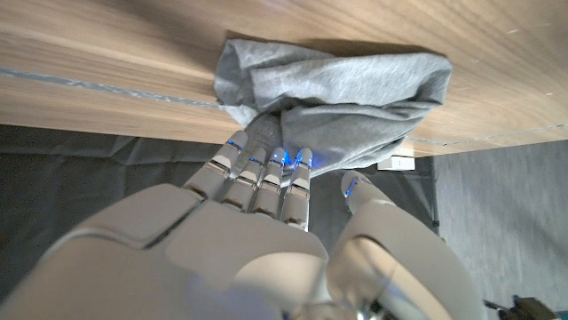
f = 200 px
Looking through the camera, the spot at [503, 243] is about 1382 millimeters away.
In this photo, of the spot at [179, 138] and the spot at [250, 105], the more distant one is the spot at [179, 138].
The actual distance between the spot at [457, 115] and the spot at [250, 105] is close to 350 millimeters.
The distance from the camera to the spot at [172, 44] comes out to 160 millimeters.
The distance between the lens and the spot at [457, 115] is 325 millimeters.
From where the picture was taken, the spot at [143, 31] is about 147 millimeters away.
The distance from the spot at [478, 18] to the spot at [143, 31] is 241 millimeters.
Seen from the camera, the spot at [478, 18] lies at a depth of 137 millimeters.
